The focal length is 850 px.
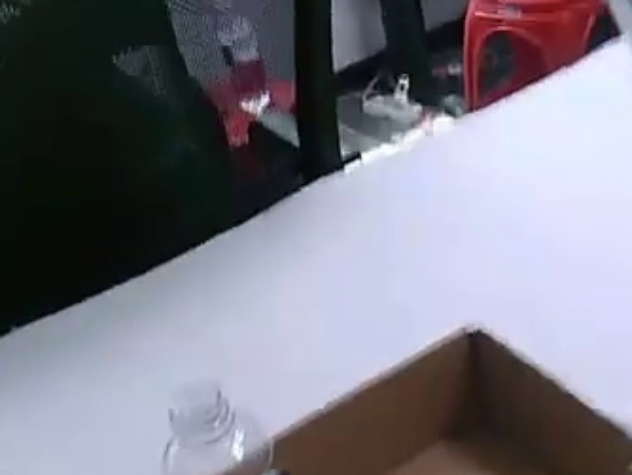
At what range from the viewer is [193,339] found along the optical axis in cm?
52.6

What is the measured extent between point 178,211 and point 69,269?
10.9cm

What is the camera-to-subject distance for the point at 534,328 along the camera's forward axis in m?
0.444

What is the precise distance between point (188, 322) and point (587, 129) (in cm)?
31.4

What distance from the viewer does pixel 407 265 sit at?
1.735ft

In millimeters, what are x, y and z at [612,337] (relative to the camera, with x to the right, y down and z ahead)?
(150, 50, 422)

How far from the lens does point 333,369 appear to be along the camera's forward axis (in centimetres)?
46.2

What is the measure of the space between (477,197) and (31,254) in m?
0.386

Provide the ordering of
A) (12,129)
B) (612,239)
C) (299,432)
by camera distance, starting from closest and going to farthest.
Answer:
(299,432) → (612,239) → (12,129)

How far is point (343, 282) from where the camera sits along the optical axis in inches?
20.93

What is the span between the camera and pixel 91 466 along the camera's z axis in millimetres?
455

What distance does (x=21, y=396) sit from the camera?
1.723 feet

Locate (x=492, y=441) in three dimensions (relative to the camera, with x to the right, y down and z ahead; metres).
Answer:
(0.083, 0.095, 0.388)

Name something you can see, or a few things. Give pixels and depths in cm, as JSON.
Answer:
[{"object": "bottle", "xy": [205, 441], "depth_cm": 28.6}, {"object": "box", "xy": [542, 417], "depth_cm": 36.2}]

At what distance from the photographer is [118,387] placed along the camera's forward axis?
19.96 inches

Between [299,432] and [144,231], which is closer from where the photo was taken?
[299,432]

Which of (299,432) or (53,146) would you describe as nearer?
(299,432)

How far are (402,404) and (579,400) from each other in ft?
0.258
